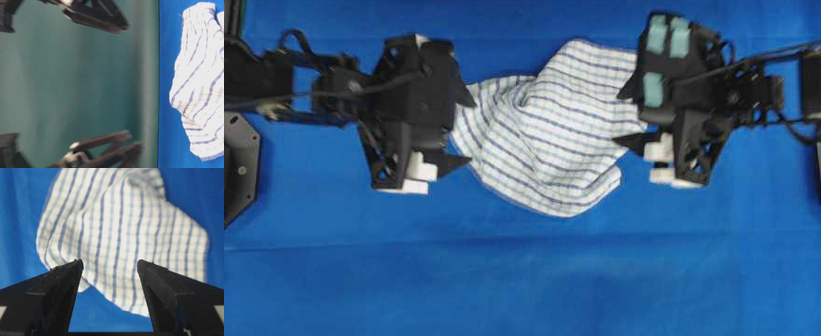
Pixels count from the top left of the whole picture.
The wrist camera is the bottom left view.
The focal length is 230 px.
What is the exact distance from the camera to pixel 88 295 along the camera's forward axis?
315 mm

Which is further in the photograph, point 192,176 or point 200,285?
point 192,176

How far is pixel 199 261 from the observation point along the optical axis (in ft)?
1.080

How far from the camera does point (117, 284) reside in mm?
311

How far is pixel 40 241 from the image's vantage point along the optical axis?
1.025 ft

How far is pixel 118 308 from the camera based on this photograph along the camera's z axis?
1.038 ft

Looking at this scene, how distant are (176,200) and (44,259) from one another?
20.8 centimetres

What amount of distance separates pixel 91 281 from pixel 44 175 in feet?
0.542

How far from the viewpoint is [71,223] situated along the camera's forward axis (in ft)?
1.042

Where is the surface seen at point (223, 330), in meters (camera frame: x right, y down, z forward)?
(0.032, 0.021, 0.064)

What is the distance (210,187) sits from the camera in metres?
0.342

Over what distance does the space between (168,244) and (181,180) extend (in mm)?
99

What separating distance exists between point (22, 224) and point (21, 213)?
0.015 metres

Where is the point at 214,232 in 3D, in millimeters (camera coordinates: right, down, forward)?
(153, -33, 335)

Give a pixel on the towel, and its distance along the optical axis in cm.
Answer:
[122, 227], 31.7 cm

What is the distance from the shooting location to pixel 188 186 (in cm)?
34.0

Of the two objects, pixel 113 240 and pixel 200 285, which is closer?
pixel 200 285

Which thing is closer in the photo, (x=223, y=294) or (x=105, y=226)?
(x=223, y=294)
